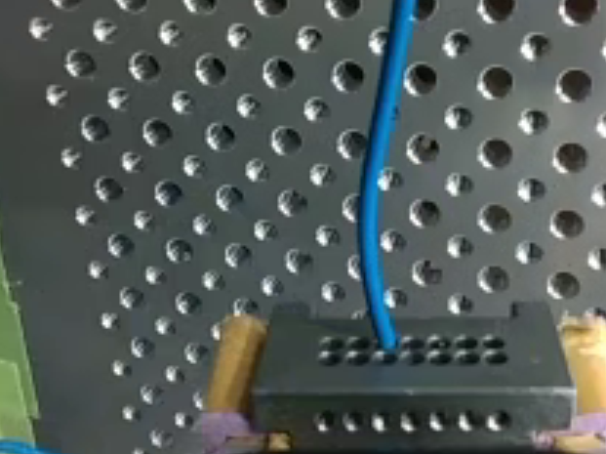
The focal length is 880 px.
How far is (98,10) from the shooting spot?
25.3 centimetres

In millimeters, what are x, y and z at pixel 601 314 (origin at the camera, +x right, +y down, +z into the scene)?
(86, 26, 248)

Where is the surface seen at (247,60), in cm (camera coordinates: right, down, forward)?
(-1.5, -4.6, 24.5)

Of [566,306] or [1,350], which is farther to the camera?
[1,350]

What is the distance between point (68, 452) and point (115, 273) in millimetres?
92

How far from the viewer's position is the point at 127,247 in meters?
0.296

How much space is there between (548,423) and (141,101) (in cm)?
17.9

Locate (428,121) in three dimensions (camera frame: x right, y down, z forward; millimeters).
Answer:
(34, -29, 237)

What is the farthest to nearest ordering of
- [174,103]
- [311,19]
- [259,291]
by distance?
[259,291] > [174,103] > [311,19]

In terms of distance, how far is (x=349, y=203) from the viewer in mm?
260

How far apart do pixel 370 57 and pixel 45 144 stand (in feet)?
0.359

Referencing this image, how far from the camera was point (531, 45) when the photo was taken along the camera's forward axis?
0.723ft

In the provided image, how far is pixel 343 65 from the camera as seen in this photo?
0.240 metres

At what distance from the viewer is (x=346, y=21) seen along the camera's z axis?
9.09 inches

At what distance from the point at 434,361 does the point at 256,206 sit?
15.2 centimetres

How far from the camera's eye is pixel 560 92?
222mm

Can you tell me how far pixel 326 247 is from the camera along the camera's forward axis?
0.267 metres

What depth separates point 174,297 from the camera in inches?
11.65

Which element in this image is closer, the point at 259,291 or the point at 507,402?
the point at 507,402

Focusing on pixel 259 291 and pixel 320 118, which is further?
pixel 259 291

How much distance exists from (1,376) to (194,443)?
76mm

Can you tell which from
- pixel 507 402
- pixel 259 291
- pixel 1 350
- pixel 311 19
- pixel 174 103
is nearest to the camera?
pixel 507 402
